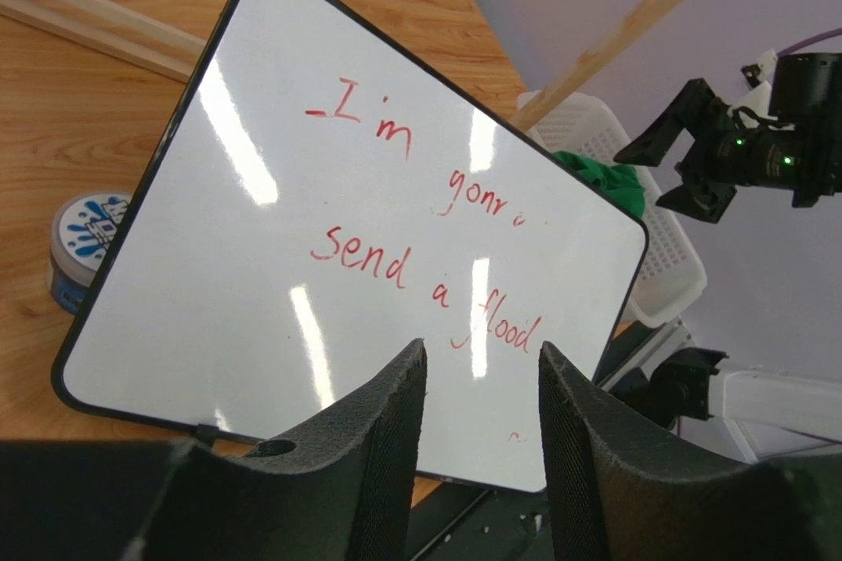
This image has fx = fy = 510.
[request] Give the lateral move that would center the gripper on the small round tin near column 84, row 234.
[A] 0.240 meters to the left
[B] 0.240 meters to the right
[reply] A
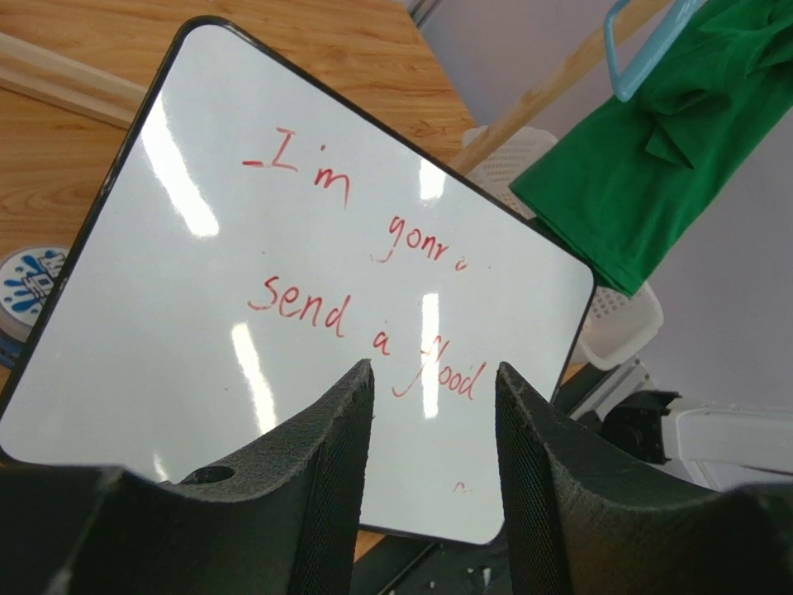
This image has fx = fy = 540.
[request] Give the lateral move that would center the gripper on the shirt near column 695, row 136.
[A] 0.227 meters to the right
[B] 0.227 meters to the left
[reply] A
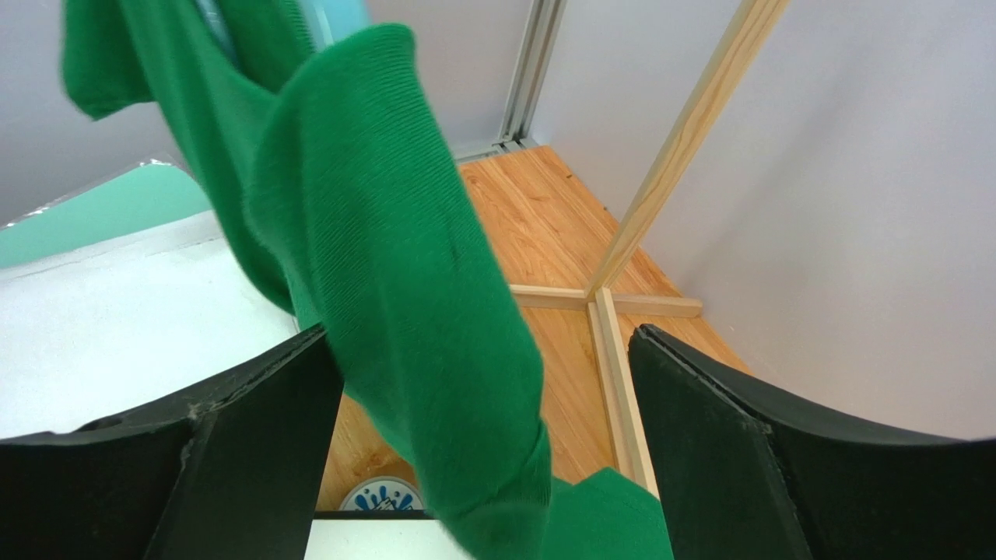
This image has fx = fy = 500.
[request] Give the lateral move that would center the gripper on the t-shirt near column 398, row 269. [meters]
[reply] 0.018 meters to the left
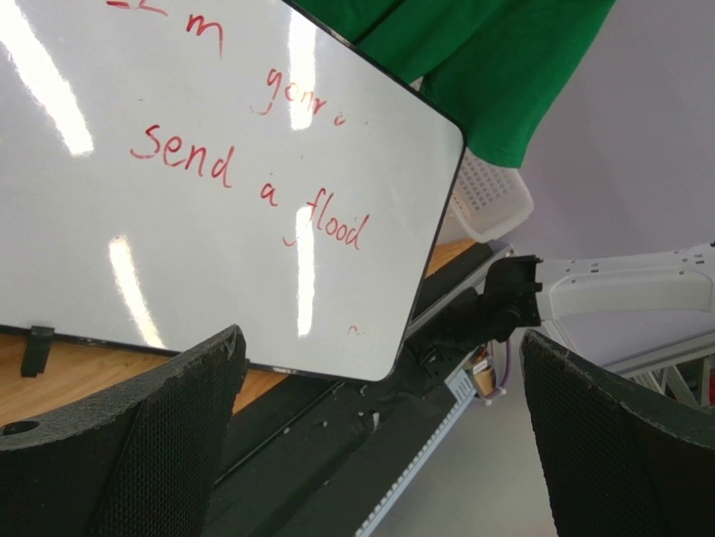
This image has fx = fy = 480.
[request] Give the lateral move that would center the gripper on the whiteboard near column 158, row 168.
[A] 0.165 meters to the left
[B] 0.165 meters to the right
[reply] A
